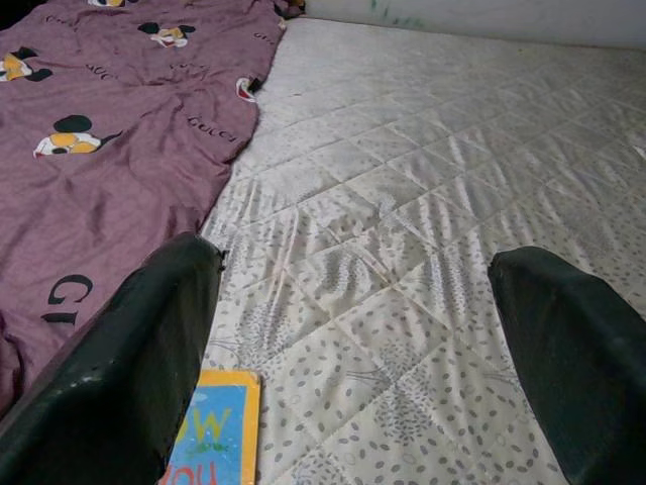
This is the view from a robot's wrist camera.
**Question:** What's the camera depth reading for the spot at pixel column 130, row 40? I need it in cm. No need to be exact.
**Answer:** 93 cm

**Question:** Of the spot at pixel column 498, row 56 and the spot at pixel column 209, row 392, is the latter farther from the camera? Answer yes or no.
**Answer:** no

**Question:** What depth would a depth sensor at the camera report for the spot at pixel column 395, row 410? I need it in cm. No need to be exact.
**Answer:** 40 cm

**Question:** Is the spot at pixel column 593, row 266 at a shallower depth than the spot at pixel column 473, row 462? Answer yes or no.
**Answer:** no

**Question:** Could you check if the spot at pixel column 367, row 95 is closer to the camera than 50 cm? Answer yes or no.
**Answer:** no

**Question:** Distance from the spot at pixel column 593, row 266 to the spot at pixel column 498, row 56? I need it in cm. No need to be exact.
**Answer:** 79 cm

